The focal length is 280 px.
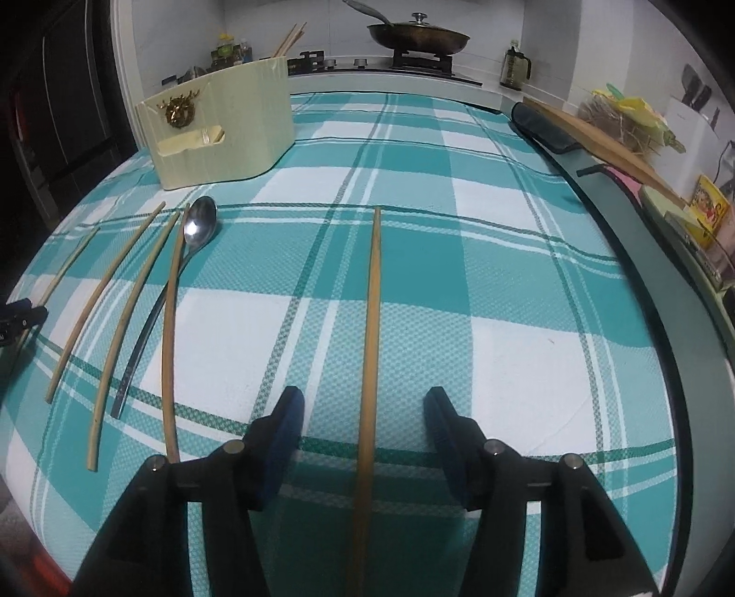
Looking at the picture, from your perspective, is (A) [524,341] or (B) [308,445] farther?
(A) [524,341]

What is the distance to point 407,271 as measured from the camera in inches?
6.63

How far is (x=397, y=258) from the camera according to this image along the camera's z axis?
0.175 meters

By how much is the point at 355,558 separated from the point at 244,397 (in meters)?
0.088

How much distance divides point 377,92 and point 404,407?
2.255 ft

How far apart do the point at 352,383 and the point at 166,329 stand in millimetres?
117

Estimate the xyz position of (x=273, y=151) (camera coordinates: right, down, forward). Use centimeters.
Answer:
(-9.6, -17.9, 25.5)

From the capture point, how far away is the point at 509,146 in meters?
0.330

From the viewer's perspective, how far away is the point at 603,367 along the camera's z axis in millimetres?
125

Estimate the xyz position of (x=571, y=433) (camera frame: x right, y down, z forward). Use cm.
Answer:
(10.6, 5.9, 10.5)

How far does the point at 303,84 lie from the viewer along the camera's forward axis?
50.0cm

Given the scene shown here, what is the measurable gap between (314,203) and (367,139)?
0.167 meters

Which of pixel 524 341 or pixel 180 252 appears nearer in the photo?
pixel 524 341

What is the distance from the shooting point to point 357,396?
12.4 centimetres

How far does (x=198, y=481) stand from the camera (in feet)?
0.204

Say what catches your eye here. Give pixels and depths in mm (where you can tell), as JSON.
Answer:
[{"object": "cream utensil holder", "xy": [220, 133], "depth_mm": 205}, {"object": "lidded pan", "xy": [418, 36]}, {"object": "cutting board", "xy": [593, 142]}, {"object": "metal spoon", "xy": [198, 227], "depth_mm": 183}]

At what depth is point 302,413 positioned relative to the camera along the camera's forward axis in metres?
0.116
